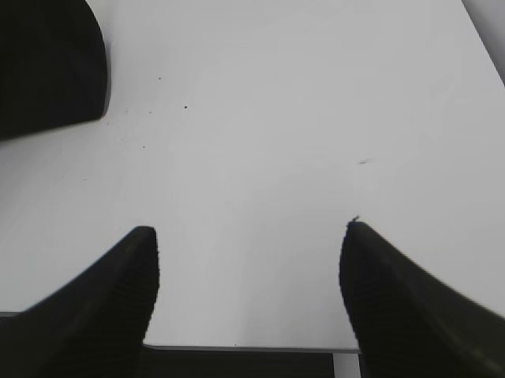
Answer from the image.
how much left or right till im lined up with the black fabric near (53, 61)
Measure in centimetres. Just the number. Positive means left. +19.7
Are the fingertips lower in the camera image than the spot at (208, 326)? no
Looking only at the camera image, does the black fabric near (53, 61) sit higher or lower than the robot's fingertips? higher
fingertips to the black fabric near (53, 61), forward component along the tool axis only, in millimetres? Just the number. 320
